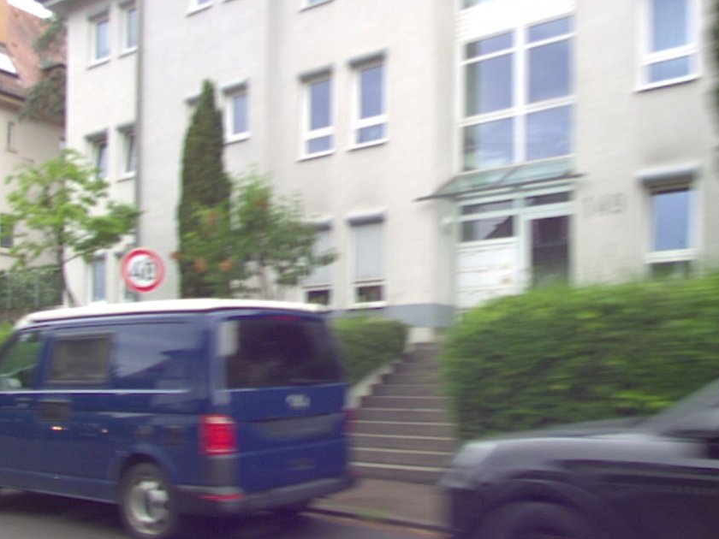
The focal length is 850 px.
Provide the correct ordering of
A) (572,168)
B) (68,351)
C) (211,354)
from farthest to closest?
(572,168) > (68,351) > (211,354)

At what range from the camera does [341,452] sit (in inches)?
292

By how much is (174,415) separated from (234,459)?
64 cm

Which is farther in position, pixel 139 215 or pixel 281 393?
pixel 139 215

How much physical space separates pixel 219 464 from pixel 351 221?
925 cm

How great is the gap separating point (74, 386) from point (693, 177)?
28.5ft

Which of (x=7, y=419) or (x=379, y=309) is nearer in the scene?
(x=7, y=419)

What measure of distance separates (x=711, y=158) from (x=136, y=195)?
38.3ft

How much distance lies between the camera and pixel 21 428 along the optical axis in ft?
26.4

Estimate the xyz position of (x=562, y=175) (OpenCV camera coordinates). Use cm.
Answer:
(326, -144, 1393)

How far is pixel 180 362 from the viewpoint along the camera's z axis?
6.82m

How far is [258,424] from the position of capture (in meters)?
6.76

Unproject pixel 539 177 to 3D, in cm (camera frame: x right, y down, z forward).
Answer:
(287, -141, 1383)

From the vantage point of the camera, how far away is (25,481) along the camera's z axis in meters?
7.87

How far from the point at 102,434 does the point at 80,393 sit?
1.57ft

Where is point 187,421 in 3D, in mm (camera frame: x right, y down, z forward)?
(-1363, 1167, 6638)

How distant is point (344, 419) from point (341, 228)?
27.1ft

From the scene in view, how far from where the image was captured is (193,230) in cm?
1450

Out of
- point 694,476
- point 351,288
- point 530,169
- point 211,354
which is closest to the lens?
point 694,476

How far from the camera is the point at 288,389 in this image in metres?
7.02

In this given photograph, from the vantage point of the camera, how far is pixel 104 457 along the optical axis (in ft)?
23.6

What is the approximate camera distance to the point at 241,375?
6666mm
